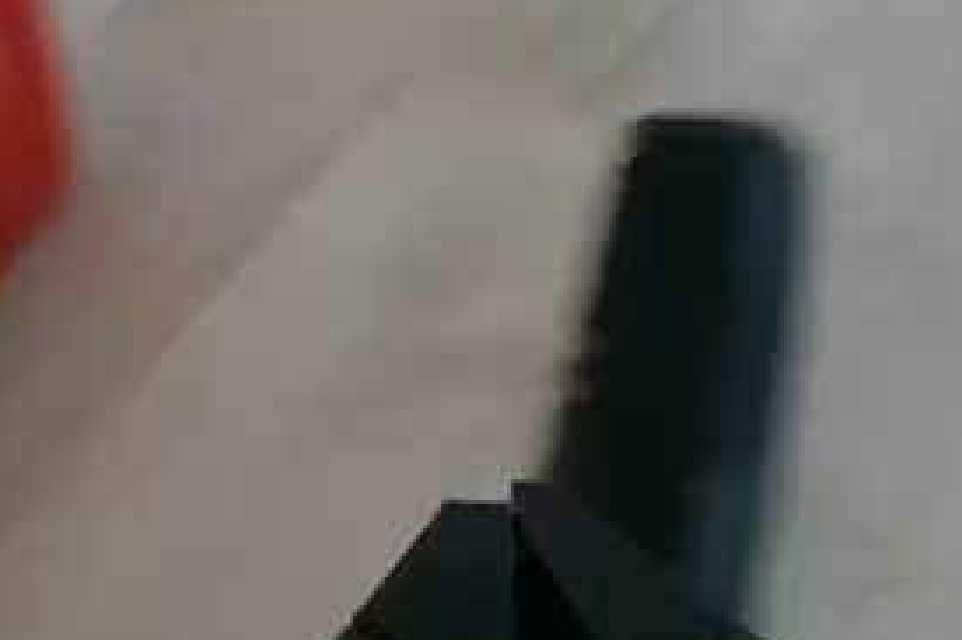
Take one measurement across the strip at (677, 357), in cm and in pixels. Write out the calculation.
Actual size ≈ 2.6 cm
Edge pixels: (582, 340), (785, 377)
Apparent size = √((785 - 582)² + (377 - 340)²) = 206 px
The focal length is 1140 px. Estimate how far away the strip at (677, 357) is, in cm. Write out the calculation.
Distance = focal length × actual size / apparent size = 1140 × 2.6 / 206 = 14.4 cm
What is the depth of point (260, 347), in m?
0.16
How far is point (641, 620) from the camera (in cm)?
7.6
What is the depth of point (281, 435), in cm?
15.3
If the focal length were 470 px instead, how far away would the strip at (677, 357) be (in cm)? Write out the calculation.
Distance = focal length × actual size / apparent size = 470 × 2.6 / 206 = 5.9 cm
